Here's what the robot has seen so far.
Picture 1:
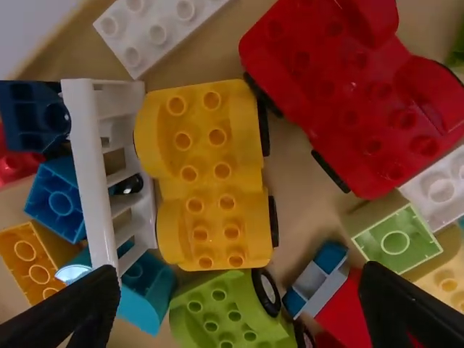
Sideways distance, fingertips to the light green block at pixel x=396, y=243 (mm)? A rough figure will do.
right: 77

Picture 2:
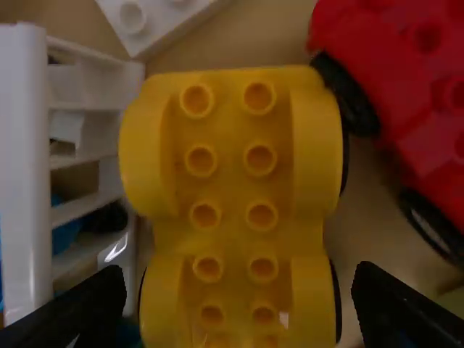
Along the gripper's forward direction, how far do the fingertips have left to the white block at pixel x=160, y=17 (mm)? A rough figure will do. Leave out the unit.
36

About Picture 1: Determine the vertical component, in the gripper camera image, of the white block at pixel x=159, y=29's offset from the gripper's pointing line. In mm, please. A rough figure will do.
up: 77

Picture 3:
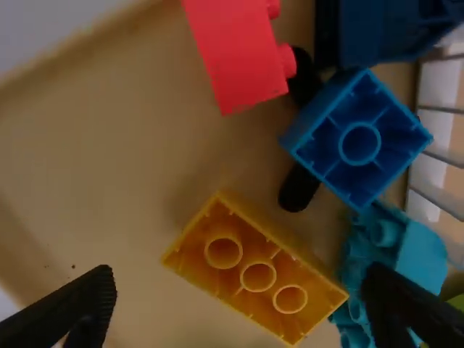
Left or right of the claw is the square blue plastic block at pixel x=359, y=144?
right

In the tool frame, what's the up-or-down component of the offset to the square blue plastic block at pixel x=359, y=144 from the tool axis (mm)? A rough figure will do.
up: 41

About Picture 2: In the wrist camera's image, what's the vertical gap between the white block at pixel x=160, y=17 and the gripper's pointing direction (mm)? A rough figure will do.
up: 79

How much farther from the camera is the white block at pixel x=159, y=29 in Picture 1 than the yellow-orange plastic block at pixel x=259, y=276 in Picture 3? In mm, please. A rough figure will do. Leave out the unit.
24

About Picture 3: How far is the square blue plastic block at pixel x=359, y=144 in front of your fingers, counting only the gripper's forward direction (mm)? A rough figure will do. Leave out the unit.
20

